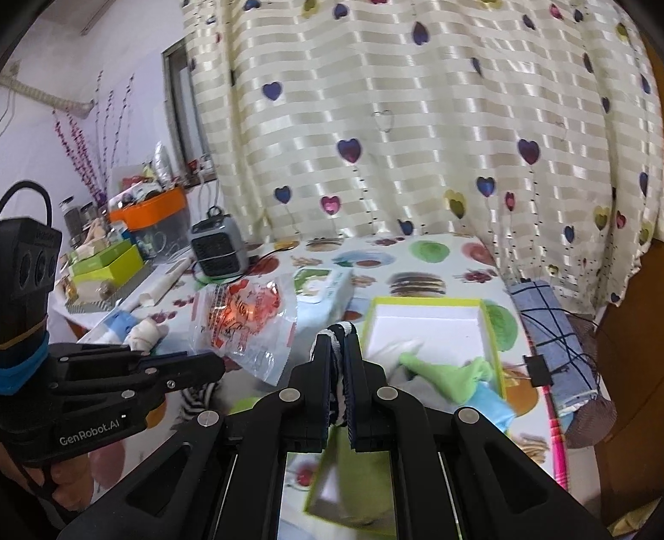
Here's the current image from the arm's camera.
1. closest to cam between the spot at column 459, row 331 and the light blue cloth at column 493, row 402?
light blue cloth at column 493, row 402
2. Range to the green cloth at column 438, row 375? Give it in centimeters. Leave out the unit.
19.7
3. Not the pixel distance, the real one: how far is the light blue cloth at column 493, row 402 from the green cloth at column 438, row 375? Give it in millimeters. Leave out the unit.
57
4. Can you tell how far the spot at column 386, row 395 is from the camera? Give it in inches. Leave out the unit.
3.1
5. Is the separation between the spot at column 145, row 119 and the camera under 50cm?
Nope
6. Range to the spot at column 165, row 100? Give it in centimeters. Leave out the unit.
62.1
